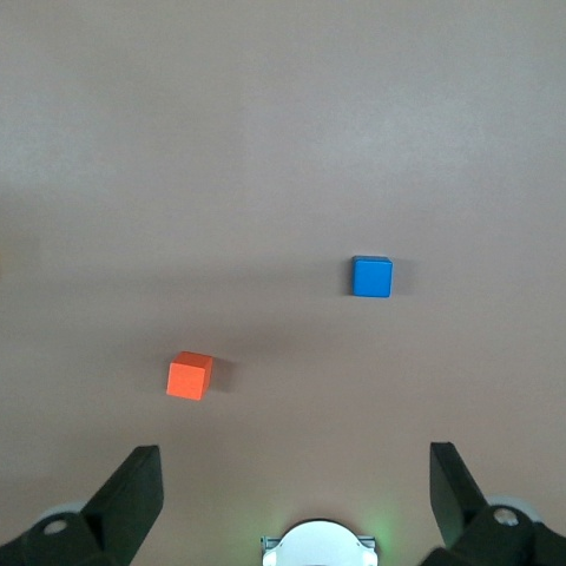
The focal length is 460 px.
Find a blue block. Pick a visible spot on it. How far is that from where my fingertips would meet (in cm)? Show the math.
Where the fingertips would meet: at (295, 451), depth: about 16.4 cm
Blue block: at (372, 270), depth: about 60.9 cm
Forward = object depth - fingertip depth = 60.9 - 16.4 = 44.5 cm
Right of the fingertips: about 7.2 cm
Down from the fingertips: about -7.9 cm
Distance = sqrt(forward^2 + right^2 + down^2) = sqrt(44.5^2 + 7.2^2 + (-7.9)^2) = 45.8 cm
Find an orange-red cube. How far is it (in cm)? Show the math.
Position in the image: (190, 368)
Edges: (185, 398), (193, 352)
Apparent span = sqrt((193 - 185)^2 + (398 - 352)^2) = 47 px
True span: about 6.5 cm
Distance = focal length * true span / apparent span = 460 * 6.5 / 47 = 63.6 cm
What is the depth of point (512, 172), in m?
0.628
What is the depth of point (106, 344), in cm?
68.4
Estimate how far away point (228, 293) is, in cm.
66.7
